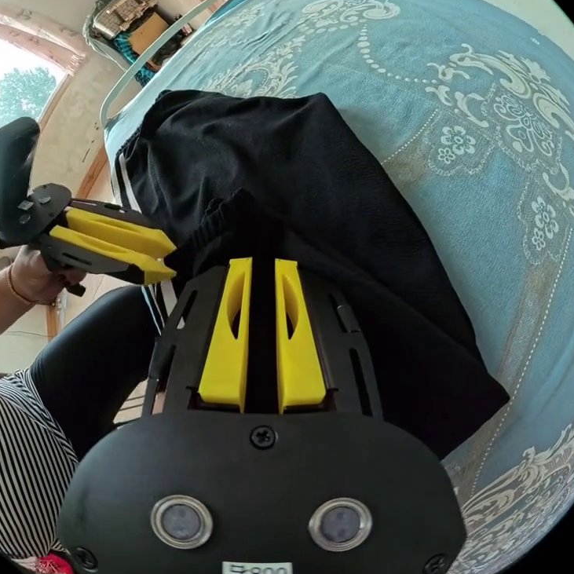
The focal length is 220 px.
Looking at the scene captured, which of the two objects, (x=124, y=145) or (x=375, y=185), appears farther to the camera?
(x=124, y=145)

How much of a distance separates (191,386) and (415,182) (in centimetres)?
23.0

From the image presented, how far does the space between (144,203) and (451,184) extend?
41.6 centimetres

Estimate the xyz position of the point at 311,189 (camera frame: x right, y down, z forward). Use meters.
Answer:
(0.025, -0.092, 0.197)

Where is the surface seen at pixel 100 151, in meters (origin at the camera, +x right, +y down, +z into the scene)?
(-2.377, -1.714, 1.831)

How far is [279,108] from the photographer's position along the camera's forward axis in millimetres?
215

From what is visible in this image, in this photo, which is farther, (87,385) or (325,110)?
(87,385)

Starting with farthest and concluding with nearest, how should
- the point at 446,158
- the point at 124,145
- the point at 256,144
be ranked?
the point at 124,145 → the point at 256,144 → the point at 446,158

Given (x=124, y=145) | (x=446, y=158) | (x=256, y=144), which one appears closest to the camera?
(x=446, y=158)

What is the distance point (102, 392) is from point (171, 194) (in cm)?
37.4

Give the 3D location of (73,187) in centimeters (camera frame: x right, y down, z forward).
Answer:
(-293.1, -132.6, 190.5)

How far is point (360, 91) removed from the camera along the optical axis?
20.3cm

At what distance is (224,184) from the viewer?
0.241 metres

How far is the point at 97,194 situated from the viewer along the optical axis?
186.8cm

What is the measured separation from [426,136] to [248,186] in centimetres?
20.5

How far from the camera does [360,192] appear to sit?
0.565 feet

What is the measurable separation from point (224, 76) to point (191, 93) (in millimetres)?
90

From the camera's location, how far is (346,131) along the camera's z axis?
0.583 feet

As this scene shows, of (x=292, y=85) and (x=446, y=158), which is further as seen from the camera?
(x=292, y=85)

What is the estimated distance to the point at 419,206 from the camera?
173mm

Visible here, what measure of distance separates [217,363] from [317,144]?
8.47 inches

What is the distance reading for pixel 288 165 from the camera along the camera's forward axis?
211 mm

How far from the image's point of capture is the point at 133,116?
460 mm
